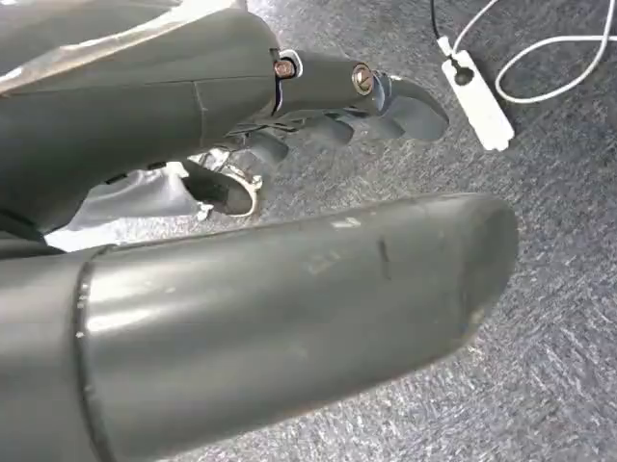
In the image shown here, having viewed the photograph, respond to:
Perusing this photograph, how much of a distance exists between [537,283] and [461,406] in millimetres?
197

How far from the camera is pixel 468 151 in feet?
2.185

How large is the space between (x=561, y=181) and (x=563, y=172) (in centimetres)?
1.3

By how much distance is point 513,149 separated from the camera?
0.619 meters

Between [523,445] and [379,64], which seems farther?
[379,64]

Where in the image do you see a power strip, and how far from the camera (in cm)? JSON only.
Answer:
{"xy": [477, 96], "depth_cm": 66.4}

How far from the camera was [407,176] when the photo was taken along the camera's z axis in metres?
0.722

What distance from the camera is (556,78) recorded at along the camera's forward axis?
613mm

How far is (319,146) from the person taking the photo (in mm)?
876

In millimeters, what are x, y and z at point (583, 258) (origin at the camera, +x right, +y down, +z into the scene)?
(359, 36, 516)

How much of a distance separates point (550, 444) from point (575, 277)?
0.680 feet

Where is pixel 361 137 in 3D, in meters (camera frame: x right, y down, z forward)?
(0.105, -0.186, 0.815)

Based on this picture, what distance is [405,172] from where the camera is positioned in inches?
28.63

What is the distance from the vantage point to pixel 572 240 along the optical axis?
20.90 inches

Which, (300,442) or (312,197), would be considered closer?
(300,442)

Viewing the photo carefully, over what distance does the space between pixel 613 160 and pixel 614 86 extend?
116mm

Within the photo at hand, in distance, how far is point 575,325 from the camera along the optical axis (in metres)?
0.497
